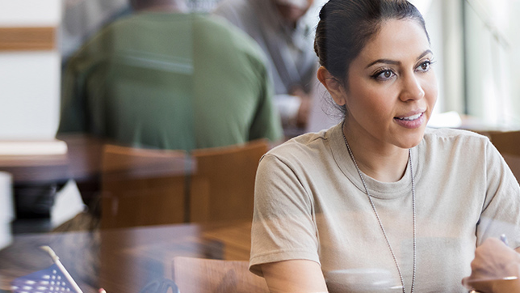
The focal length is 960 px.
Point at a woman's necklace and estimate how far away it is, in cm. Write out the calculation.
Pixel: (379, 218)
Opposite edges: (345, 124), (412, 292)
Size in pixels = sqrt((412 - 345)^2 + (292 - 124)^2) = 181 px
Physical size ≈ 33.2 cm
Distance = focal length * physical size / size in pixels = 960 * 33.2 / 181 = 176.1 cm
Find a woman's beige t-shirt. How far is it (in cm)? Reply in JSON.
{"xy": [353, 234], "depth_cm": 177.7}
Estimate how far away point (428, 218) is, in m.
1.757
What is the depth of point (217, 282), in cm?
194.1
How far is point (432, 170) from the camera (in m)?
1.754
